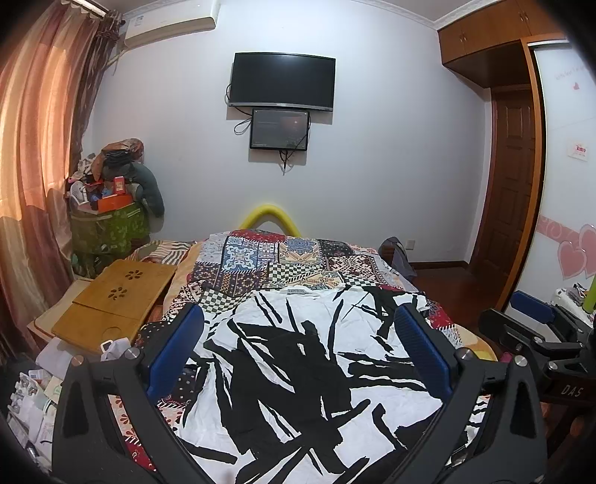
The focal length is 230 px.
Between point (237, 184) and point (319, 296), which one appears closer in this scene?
point (319, 296)

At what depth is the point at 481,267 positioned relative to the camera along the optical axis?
182.6 cm

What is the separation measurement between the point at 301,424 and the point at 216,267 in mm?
666

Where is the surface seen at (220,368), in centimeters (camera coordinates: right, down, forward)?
(-14.3, 23.2, 35.1)

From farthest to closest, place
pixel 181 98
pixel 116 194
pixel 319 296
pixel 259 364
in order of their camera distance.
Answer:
pixel 181 98 → pixel 116 194 → pixel 319 296 → pixel 259 364

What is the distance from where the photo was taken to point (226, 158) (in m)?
1.537

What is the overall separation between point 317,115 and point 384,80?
0.678 meters

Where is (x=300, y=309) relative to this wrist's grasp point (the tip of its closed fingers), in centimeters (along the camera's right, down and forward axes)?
(0.2, 12.7, 38.6)

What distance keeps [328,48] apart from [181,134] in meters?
1.311

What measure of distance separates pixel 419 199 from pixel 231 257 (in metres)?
1.700

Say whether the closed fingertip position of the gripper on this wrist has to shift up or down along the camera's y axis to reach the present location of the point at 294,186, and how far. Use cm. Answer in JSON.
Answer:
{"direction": "up", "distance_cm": 43.3}

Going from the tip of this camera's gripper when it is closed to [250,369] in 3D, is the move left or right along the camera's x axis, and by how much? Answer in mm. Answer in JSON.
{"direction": "left", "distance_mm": 86}

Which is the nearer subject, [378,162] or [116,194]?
[116,194]

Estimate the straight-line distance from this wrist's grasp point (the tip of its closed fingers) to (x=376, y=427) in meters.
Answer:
0.241

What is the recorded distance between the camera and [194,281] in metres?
0.688

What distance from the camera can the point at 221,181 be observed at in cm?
159.1

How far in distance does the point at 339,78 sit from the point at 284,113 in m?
0.545

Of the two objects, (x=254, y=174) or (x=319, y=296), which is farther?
(x=254, y=174)

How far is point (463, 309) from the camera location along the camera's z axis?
1419mm

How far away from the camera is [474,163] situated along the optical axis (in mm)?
1745

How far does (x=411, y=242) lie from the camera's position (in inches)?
77.11

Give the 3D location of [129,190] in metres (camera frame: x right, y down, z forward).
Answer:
(-1.216, -0.354, 1.275)

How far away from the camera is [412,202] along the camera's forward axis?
1817 millimetres

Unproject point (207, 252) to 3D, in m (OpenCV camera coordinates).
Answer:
(-0.361, 0.048, 0.850)

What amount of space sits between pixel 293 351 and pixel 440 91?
2311mm

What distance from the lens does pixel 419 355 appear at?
0.263ft

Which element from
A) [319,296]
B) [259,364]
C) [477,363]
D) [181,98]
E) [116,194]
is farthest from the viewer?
[181,98]
